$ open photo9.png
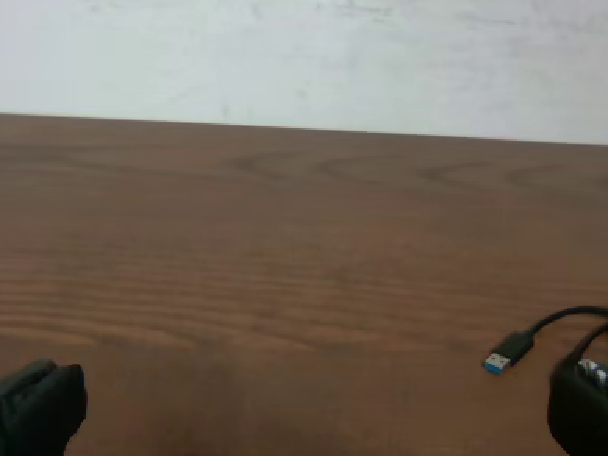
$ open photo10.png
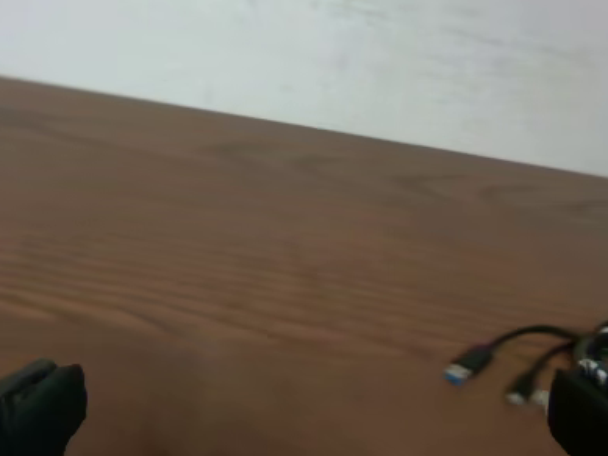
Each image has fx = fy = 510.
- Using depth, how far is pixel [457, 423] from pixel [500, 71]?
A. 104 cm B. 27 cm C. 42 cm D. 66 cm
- C
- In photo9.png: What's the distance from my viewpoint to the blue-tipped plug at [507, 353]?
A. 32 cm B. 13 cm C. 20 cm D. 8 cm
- A
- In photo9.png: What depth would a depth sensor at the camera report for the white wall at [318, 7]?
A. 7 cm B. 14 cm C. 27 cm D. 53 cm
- D
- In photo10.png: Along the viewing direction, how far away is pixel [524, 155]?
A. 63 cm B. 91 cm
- A
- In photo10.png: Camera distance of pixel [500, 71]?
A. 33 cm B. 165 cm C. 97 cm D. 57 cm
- D
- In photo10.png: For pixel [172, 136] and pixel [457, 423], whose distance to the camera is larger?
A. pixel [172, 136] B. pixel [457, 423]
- A
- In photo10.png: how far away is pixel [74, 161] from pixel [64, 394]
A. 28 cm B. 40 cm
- B
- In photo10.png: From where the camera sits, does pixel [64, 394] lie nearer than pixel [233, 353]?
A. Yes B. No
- A
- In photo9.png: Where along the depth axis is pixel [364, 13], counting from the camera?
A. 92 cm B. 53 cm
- B
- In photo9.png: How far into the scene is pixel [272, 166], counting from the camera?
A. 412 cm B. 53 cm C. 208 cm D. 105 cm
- B
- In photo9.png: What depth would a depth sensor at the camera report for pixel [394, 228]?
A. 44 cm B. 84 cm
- A
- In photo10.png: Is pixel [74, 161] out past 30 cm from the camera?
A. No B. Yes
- B
